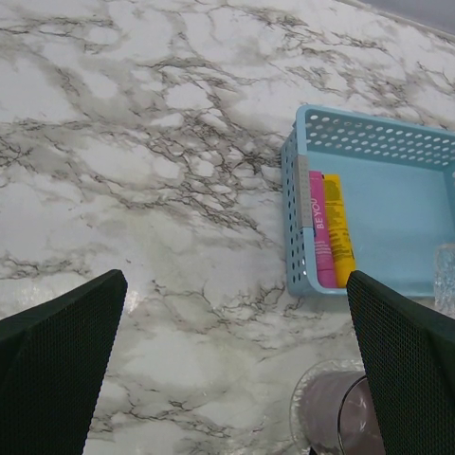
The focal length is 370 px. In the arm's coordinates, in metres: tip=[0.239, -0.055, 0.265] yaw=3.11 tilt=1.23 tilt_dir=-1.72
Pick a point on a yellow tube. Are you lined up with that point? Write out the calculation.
Yellow tube: pixel (345, 264)
Where the gripper would land if it went straight down: (167, 328)
Offset right in the picture: about 0.193 m
Offset up in the picture: about 0.075 m
Picture right, in the arm's axes = (cos(yaw), sin(yaw)) = (cos(3.11), sin(3.11)) = (-1.000, 0.032)
Picture up, in the arm's axes = (-sin(yaw), cos(yaw)) = (-0.032, -1.000)
Move = offset right * picture right + offset up * picture up = 0.193 * (-1.000, 0.032) + 0.075 * (-0.032, -1.000) = (-0.195, -0.069) m
Goal = tip + move = (0.239, -0.055) + (-0.195, -0.069) = (0.044, -0.124) m
Distance to move = sqrt((-0.195)^2 + (-0.069)^2) = 0.207 m
Lined up (within 0.02 m)? 0.207 >= 0.02, so no
